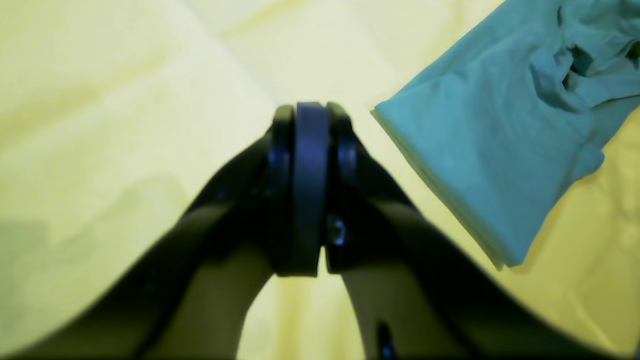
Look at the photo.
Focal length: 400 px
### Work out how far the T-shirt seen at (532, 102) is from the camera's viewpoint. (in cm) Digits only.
37.1

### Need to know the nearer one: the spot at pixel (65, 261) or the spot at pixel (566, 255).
spot at pixel (65, 261)

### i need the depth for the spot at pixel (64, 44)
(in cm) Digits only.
24.0

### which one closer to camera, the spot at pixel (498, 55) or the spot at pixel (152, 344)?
spot at pixel (152, 344)

